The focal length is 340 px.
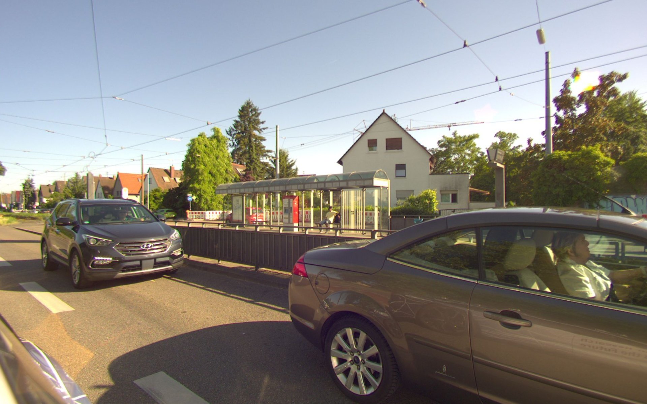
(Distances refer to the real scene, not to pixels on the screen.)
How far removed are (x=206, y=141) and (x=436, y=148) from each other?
37.9m

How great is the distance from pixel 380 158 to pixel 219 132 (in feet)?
84.8

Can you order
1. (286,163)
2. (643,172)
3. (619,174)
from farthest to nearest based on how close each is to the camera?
(286,163)
(619,174)
(643,172)

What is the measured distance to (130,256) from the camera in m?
6.20

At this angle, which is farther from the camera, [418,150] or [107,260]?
[418,150]

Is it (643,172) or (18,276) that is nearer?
(18,276)

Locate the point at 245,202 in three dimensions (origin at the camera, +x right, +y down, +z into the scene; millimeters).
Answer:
(-4998, 127, 22877)

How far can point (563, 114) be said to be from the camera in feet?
76.3

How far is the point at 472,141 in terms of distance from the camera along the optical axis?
174ft

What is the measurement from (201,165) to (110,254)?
136 feet

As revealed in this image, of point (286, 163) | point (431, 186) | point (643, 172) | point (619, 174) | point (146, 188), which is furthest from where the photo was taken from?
point (146, 188)

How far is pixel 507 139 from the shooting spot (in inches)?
1631

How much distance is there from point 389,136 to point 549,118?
17.5 metres

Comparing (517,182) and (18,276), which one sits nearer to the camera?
(18,276)

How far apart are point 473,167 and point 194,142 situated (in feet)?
149

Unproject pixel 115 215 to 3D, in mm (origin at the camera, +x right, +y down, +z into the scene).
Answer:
(-5158, 377, 8536)

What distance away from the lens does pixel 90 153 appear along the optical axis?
24657mm

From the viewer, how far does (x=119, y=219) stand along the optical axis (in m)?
8.28

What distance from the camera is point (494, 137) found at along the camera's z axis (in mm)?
43594

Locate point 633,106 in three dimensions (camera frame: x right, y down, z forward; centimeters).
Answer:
(3449, -1001, 3682)

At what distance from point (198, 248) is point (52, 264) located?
3363mm

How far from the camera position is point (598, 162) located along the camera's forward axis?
18.1m

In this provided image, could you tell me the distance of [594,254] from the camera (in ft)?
8.36
